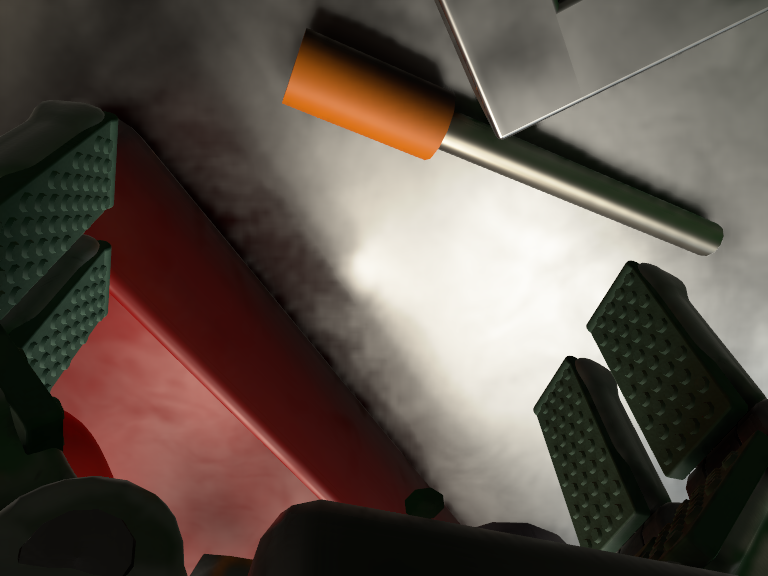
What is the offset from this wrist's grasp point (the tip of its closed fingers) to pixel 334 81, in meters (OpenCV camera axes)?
(-0.012, -0.072, 0.068)

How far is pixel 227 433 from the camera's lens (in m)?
0.335

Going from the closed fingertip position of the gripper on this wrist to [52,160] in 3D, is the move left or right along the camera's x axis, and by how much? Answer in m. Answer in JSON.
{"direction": "left", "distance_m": 0.048}

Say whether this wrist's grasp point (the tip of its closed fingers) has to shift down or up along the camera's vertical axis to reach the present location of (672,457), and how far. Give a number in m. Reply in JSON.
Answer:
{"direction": "down", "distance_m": 0.031}

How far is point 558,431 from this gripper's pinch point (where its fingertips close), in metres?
0.062

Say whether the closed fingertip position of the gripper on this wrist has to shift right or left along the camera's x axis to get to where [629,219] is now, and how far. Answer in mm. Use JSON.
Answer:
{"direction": "right", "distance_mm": 112}

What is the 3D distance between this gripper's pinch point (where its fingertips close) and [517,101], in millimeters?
84

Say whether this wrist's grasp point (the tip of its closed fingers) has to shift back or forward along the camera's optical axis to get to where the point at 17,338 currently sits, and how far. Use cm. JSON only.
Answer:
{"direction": "back", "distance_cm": 3.7}

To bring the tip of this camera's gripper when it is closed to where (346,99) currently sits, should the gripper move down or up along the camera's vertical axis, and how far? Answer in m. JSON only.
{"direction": "up", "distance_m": 0.067}

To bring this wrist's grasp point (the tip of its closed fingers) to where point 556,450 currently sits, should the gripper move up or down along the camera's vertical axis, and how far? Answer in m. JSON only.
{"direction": "down", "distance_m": 0.041}

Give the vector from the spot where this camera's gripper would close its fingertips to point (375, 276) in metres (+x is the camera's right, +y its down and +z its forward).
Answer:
(0.001, -0.005, 0.148)

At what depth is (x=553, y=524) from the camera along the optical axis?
40.3 centimetres

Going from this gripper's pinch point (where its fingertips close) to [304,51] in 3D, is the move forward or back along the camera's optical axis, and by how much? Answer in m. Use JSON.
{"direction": "forward", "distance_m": 0.064}

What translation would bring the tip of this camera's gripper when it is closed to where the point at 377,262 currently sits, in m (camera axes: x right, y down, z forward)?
(0.002, -0.012, 0.144)

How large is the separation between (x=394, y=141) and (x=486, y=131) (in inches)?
1.47

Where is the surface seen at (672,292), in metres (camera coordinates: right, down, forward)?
(0.061, 0.001, 0.122)

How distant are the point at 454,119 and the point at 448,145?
0.010 metres

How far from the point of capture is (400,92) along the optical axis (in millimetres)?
210

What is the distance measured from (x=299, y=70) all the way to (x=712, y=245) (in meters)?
0.195

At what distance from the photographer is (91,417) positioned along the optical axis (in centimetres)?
32.6
